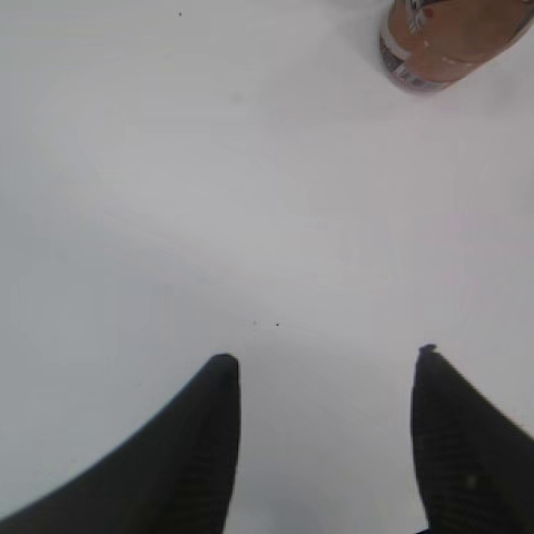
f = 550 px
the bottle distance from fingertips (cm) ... 19.7
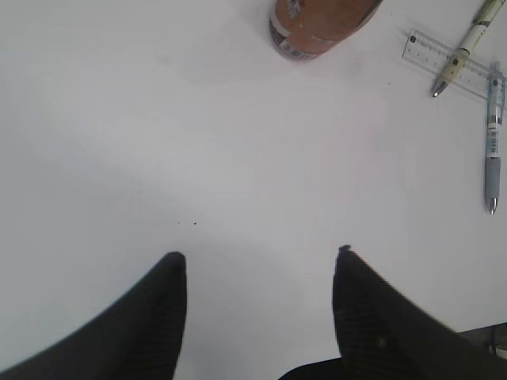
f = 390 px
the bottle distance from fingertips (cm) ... 19.8
